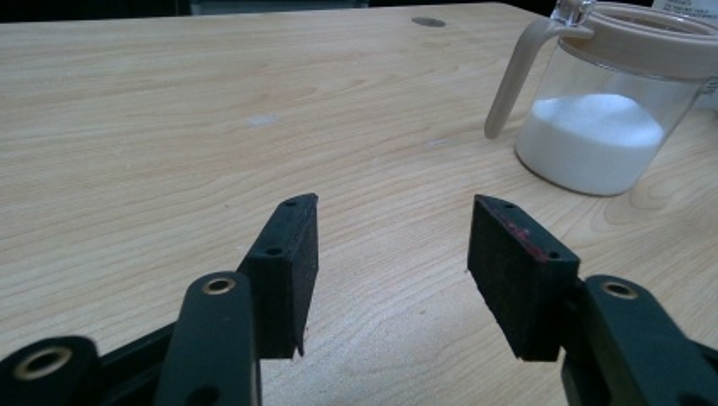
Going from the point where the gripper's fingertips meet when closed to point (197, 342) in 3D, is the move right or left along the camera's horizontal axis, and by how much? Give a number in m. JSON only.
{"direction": "left", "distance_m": 0.034}

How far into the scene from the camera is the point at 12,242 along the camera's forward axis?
16.0 centimetres

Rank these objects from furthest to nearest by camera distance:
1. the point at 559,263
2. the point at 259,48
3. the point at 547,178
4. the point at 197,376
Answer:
the point at 259,48
the point at 547,178
the point at 559,263
the point at 197,376

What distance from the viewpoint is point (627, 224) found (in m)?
0.210

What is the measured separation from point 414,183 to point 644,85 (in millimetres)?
127

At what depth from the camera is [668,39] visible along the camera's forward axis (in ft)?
0.552

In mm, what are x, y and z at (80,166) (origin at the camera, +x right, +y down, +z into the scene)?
(-156, -21, 204)

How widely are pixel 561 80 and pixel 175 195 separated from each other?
0.736 ft

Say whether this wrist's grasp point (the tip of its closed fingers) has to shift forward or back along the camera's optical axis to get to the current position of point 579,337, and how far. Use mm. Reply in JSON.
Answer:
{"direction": "back", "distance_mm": 48}

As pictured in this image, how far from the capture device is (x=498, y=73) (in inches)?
15.13

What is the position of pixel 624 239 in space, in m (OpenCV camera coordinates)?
(0.145, 0.020, 0.199)

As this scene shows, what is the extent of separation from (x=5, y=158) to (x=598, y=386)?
283mm

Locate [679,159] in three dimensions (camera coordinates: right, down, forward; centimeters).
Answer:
(24.2, -3.3, 27.6)

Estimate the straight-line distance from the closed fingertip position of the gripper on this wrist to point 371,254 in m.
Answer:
0.064

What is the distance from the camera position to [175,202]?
0.624 feet

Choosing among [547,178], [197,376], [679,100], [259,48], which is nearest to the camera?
[197,376]

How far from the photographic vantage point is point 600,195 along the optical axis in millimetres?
227

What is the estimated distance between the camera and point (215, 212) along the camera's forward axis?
0.187 m

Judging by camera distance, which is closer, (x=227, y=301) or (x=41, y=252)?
(x=227, y=301)

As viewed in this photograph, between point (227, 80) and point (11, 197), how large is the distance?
6.84 inches

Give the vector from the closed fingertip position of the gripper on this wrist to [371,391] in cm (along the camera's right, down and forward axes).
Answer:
(-0.5, 5.8, 1.3)

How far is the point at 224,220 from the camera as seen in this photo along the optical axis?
0.600ft

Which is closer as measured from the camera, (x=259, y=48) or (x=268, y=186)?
(x=268, y=186)

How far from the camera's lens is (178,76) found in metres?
0.303

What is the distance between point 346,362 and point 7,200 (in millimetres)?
184

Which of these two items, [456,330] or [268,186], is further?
[268,186]
